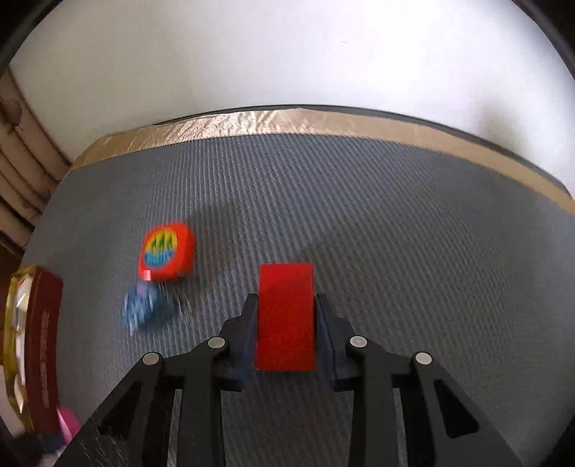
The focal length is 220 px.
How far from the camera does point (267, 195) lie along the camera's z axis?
0.709 feet

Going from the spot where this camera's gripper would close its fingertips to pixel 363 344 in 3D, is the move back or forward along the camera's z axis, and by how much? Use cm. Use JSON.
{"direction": "back", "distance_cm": 5.4}

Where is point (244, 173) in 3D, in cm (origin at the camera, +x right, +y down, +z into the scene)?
(-4.9, -7.9, 23.8)

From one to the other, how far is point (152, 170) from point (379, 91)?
0.36 meters

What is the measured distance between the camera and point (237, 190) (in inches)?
8.90

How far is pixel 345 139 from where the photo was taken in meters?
0.25

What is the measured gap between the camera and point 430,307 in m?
0.14

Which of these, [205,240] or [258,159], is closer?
[205,240]

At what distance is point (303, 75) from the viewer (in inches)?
10.48

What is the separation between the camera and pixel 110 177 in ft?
0.97

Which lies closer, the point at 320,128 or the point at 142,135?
the point at 320,128

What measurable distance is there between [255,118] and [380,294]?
291 mm

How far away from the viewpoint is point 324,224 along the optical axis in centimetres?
19.3

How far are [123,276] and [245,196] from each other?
16.3 centimetres

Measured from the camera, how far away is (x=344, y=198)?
0.20m

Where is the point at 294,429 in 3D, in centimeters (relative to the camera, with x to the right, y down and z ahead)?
(0.4, 13.0, 11.6)

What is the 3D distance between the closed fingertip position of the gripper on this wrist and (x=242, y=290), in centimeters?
5.7

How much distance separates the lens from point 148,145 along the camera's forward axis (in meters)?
0.32

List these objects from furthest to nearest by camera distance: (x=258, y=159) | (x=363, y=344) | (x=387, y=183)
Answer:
1. (x=258, y=159)
2. (x=387, y=183)
3. (x=363, y=344)

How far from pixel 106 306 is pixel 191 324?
0.12 m

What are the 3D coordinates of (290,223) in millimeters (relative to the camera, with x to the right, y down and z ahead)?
(2, -18, 197)

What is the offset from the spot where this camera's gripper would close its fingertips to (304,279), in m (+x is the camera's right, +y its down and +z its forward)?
(0.008, -0.017, -0.008)

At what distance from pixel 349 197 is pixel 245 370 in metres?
0.18

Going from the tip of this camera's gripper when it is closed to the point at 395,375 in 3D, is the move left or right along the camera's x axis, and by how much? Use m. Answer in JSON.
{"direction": "right", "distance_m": 0.038}

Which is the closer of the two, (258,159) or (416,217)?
(416,217)

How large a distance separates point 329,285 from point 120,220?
10.71 inches

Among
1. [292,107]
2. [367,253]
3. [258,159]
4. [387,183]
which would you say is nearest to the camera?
[367,253]
